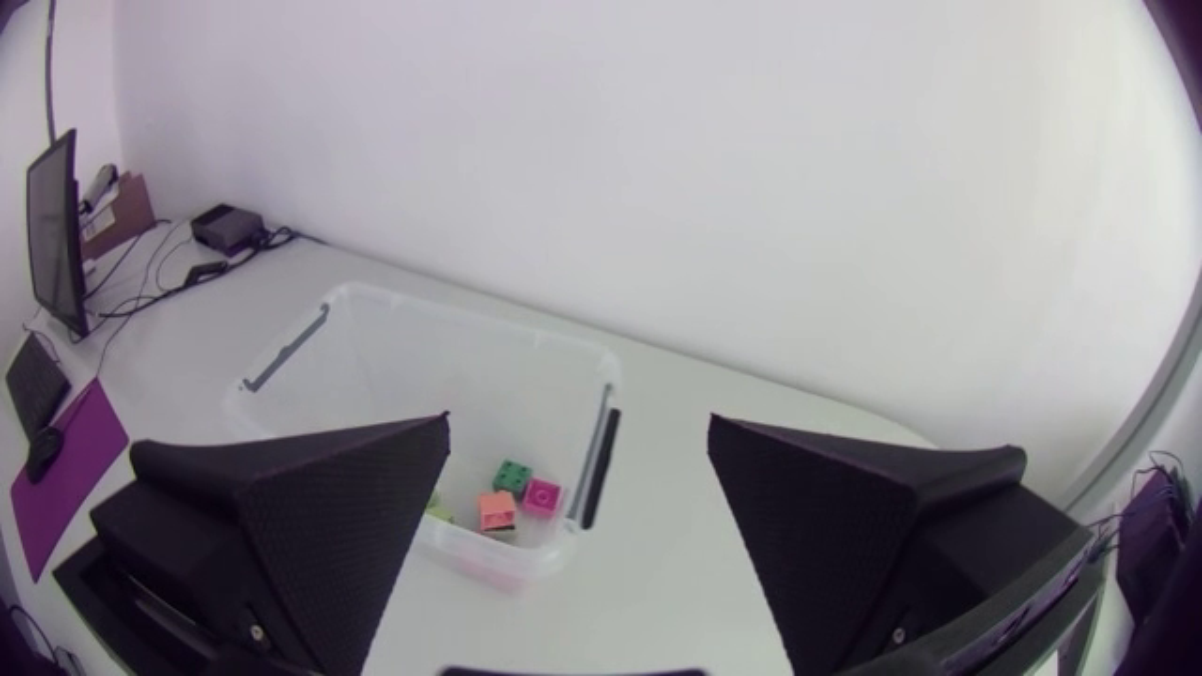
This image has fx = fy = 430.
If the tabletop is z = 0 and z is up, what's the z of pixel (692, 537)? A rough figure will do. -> Around 0 cm.
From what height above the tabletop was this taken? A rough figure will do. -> Around 40 cm.
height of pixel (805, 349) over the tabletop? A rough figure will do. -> Around 6 cm.
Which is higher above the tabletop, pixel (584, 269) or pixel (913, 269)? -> Pixel (913, 269).
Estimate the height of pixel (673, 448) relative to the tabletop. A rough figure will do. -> Around 0 cm.
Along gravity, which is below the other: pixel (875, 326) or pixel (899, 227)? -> Pixel (875, 326).
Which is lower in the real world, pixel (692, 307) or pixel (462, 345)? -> Pixel (692, 307).
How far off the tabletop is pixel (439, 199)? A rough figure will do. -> Around 14 cm.
